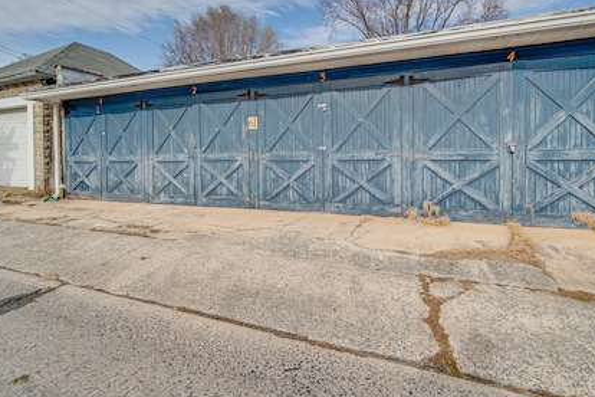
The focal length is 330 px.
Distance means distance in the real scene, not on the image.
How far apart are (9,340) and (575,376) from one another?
392cm

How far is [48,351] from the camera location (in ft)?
8.28

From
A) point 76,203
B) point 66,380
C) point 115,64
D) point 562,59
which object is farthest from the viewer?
point 115,64

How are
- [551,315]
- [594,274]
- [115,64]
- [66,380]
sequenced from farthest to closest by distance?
[115,64] > [594,274] > [551,315] > [66,380]

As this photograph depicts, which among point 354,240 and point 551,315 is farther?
point 354,240

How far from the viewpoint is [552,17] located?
3888 millimetres

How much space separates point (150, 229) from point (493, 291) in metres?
5.01

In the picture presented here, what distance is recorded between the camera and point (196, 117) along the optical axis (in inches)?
285

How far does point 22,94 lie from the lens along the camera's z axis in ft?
30.5

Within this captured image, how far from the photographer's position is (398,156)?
18.2 feet

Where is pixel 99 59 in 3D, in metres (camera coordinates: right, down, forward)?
(-7.56, -5.40, 12.38)

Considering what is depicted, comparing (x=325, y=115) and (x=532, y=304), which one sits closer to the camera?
(x=532, y=304)

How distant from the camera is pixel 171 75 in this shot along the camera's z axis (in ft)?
21.8

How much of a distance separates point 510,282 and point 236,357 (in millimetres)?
2661

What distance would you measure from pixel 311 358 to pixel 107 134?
835cm

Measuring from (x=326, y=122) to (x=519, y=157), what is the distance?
10.5 feet

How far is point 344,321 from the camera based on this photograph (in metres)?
2.77

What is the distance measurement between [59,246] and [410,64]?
6.13 meters

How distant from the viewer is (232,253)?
14.3ft

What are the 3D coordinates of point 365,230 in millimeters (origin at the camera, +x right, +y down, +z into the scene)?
(1059, 460, 5058)

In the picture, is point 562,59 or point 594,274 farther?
point 562,59

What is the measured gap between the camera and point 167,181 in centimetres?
781

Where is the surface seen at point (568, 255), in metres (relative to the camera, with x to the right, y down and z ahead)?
(3.20, 0.65, 3.80)
